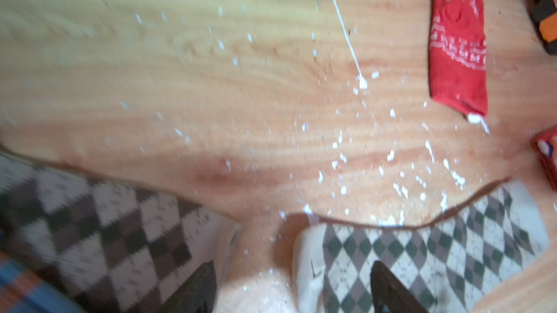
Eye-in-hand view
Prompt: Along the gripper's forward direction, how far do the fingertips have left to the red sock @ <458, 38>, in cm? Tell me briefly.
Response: 22.8cm more.

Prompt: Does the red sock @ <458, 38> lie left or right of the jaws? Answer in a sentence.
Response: It's right for the red sock @ <458, 38>.

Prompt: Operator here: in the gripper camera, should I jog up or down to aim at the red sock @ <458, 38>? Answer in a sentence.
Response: It's up.

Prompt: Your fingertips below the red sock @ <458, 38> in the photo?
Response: Yes.

